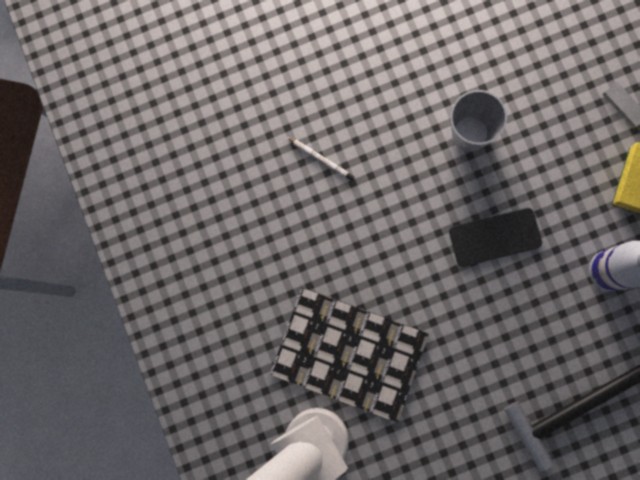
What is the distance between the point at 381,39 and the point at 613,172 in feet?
1.49

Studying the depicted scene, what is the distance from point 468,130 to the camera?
4.369ft

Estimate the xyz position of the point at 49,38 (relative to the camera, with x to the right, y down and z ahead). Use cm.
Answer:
(-48.6, -36.2, 140.5)

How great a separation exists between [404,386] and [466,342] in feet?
0.41

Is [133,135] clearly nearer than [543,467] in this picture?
No

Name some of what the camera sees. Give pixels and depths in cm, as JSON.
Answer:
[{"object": "hammer", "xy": [564, 415], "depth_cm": 124.7}, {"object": "pencil", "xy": [322, 159], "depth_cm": 133.8}]

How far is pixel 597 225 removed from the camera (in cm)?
130.3

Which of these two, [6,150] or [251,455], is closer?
[251,455]

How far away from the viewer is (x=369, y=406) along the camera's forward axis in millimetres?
1285

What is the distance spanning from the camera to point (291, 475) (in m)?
0.99

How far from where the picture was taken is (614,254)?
3.840 feet

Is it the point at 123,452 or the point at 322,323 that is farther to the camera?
the point at 123,452

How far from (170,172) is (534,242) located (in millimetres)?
632

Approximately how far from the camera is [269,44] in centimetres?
137.7

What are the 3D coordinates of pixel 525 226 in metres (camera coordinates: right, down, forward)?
(0.342, -0.022, 1.303)

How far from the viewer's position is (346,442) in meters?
1.26

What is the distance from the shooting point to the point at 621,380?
1.25 meters

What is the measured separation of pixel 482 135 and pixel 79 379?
1227mm
